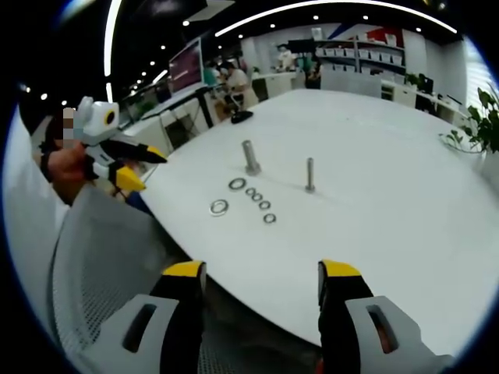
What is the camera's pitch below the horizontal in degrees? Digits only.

39

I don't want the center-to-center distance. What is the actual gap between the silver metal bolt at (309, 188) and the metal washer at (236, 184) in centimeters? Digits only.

11.5

